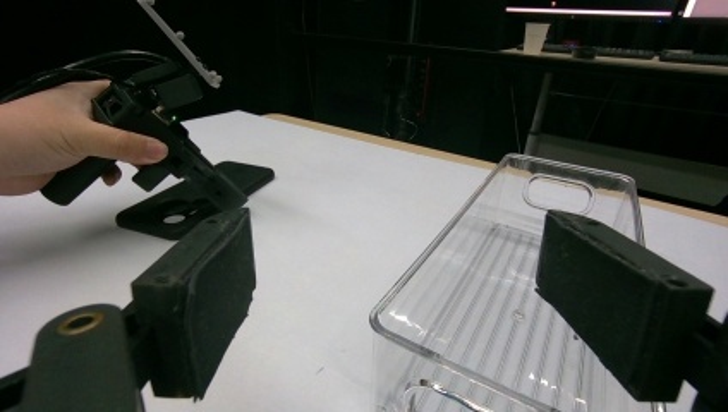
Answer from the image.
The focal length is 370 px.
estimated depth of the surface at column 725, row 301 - 280 mm
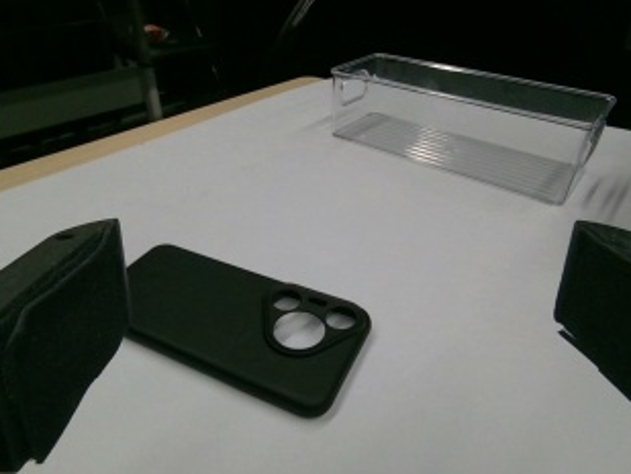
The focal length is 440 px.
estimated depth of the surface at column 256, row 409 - 219 mm
